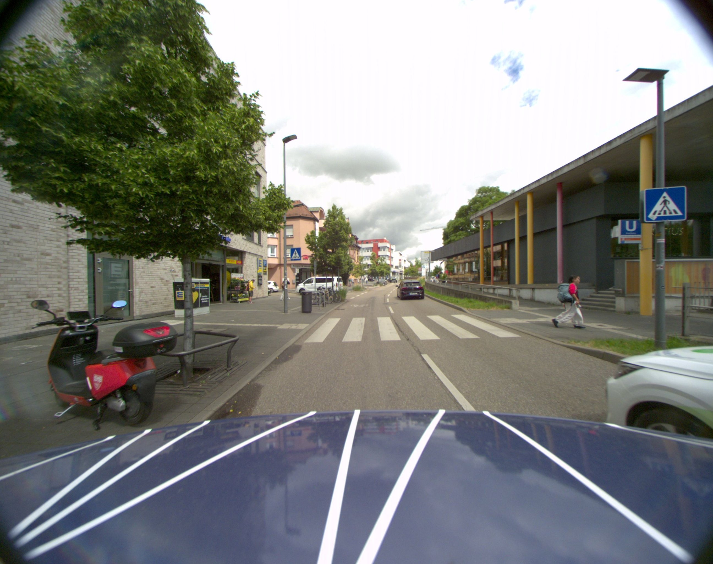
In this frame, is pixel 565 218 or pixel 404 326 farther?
pixel 565 218

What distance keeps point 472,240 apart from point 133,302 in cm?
2386

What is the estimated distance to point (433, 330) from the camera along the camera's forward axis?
821 cm

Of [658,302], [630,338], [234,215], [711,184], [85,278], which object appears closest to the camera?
[234,215]

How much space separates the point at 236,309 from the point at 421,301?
1212 cm

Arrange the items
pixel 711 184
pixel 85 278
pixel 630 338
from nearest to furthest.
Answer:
pixel 630 338 → pixel 85 278 → pixel 711 184

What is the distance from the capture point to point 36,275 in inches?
247

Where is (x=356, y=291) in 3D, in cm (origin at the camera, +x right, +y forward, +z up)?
(-23, 3242, -81)

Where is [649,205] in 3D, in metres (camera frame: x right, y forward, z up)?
(5.19, 4.46, 1.41)

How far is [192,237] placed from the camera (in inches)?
135

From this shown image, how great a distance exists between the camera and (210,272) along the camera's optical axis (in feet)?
63.4

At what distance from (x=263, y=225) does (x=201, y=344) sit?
256 cm

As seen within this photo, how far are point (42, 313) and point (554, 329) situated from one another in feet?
45.1

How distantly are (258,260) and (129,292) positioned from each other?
11389 millimetres

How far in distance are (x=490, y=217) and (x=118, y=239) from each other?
73.7 ft

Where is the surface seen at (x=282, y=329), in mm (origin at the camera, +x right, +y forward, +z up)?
(-2580, 8547, -1535)

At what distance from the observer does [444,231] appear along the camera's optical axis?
166 feet

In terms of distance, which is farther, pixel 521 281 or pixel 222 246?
pixel 521 281

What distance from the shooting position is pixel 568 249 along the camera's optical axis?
519 inches

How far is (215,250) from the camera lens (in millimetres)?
4008

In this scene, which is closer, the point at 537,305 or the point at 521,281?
the point at 537,305

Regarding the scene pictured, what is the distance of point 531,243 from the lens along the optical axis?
47.0 ft

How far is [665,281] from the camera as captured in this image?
29.9 ft
